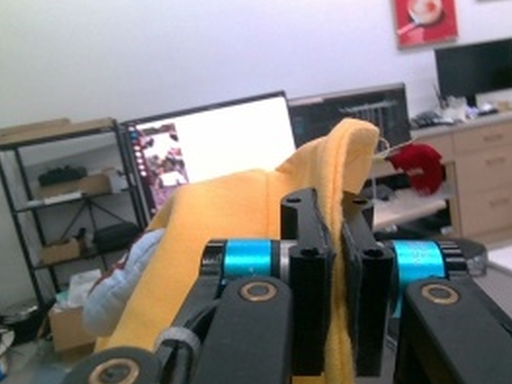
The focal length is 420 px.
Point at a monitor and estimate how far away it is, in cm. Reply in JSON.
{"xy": [475, 67], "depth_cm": 299.5}
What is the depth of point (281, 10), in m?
2.850
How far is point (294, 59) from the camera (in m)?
2.910
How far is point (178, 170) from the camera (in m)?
1.551
